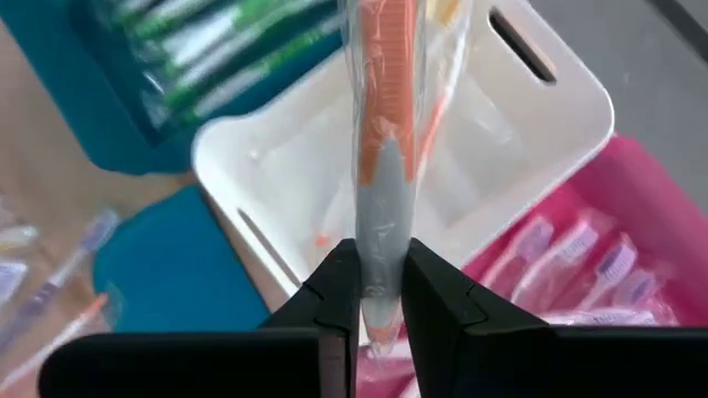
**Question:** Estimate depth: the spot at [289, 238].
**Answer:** 0.254 meters

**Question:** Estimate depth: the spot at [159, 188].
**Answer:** 0.262 meters

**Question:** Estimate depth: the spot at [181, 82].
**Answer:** 0.251 meters

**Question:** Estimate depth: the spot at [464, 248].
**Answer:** 0.186 meters

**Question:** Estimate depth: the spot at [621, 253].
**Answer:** 0.243 meters

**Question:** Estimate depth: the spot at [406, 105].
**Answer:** 0.097 meters

